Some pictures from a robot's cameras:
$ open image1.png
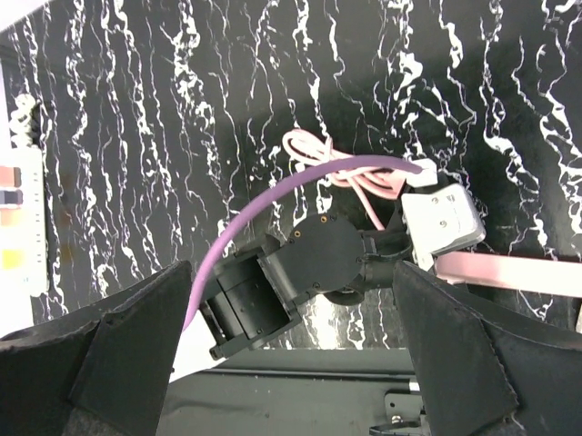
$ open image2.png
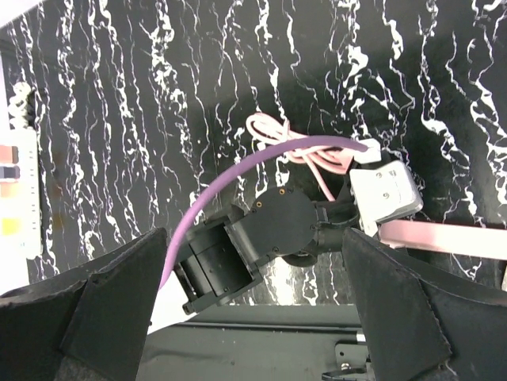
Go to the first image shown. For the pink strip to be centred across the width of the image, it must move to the left.
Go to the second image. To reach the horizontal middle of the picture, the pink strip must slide left.
